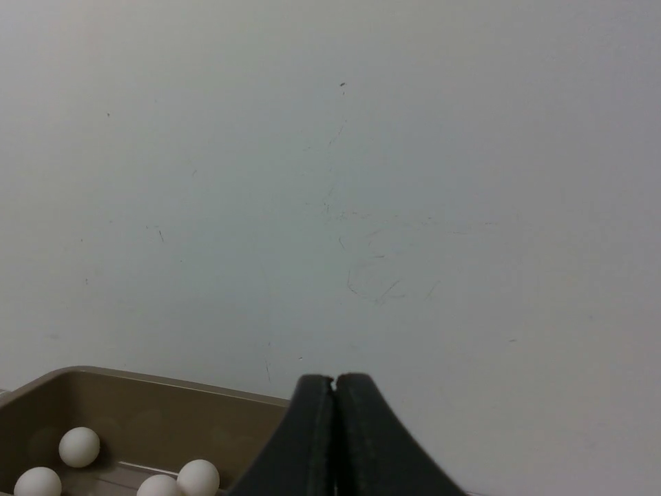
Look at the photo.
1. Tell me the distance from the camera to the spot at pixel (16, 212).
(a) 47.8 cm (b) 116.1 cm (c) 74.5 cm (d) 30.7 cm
c
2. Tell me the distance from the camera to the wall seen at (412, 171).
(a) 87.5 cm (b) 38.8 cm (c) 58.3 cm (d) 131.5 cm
c
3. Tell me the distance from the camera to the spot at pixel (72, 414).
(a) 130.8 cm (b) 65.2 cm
b
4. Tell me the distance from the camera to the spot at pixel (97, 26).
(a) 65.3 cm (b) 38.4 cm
a
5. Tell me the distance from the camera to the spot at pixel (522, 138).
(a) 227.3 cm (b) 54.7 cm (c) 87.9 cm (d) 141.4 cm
b
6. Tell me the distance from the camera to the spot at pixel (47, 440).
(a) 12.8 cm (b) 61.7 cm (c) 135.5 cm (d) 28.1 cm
b
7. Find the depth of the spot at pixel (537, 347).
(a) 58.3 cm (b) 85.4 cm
a
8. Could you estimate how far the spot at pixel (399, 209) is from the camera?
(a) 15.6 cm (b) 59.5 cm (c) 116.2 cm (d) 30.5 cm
b
